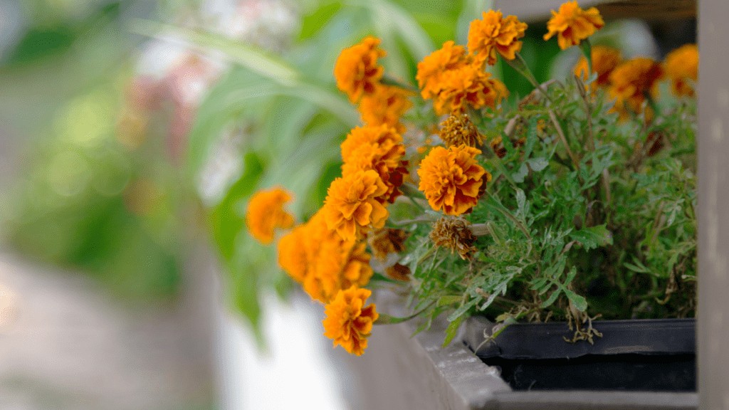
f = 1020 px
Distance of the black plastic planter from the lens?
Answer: 687mm
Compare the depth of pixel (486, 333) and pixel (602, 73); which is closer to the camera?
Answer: Pixel (486, 333)
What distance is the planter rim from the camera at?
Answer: 689mm
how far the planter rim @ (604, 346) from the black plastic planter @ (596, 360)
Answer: 11mm
